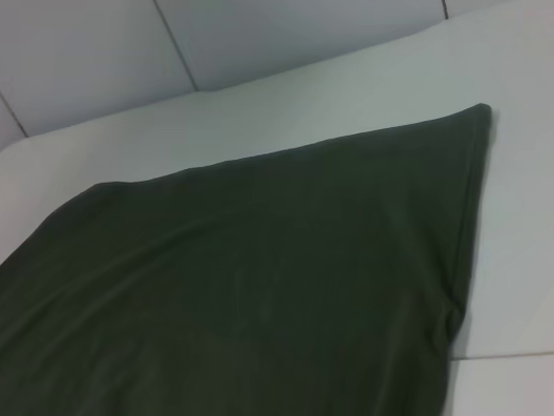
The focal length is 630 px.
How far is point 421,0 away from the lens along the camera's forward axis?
2.680ft

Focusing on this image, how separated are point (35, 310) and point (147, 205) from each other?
0.164 metres

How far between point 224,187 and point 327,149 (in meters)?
0.116

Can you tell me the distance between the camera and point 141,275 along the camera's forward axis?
57.5 cm

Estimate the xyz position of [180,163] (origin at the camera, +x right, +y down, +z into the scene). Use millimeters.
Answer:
(-117, -54, 777)

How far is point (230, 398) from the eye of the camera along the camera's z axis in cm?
40.0

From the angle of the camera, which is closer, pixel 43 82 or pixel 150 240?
pixel 150 240

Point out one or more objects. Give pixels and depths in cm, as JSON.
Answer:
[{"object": "table", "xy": [551, 206], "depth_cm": 43.9}, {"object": "shirt", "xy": [247, 300], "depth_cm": 48.1}]

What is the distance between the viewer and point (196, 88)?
997 millimetres

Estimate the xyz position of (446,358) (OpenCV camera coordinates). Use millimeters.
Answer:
(96, 85, 360)

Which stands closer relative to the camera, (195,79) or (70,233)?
(70,233)

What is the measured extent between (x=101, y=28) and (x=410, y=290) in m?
0.750

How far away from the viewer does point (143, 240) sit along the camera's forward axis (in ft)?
2.076

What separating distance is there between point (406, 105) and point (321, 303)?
30.2 cm

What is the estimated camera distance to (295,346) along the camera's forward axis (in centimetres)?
41.8

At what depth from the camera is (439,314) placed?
391 mm

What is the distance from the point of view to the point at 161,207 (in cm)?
68.4

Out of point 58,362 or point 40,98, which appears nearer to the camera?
point 58,362
